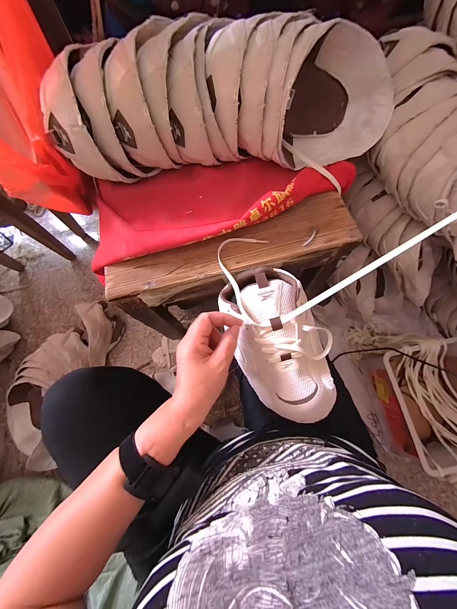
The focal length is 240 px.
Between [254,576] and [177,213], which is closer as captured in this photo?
[254,576]

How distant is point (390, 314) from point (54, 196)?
945mm

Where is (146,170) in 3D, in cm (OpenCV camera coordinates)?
(-14.5, -23.7, 42.3)

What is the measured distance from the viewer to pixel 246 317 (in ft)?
1.15

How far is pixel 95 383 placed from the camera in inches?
14.90

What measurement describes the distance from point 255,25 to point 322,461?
0.55m

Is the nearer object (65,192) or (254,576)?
(254,576)

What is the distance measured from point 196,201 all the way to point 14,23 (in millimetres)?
301

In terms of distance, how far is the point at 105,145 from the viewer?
14.05 inches

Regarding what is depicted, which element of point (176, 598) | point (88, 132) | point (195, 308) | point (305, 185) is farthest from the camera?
point (195, 308)

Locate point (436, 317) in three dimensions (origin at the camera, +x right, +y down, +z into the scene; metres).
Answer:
(0.658, 0.040, 0.756)

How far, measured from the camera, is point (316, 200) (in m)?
0.41

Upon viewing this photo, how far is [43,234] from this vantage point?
31.04 inches

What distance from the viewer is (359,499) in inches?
7.35

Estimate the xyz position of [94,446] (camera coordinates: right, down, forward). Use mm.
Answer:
(-202, 213, 361)

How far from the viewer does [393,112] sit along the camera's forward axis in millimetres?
407

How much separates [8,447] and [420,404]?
125.5 cm

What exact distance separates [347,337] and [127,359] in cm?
72.0

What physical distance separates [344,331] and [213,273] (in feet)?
1.84

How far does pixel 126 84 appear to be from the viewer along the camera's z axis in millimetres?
315

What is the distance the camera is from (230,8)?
37.7 centimetres

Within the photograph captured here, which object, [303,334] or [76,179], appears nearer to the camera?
[303,334]

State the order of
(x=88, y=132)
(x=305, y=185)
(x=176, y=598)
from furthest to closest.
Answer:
(x=305, y=185), (x=88, y=132), (x=176, y=598)
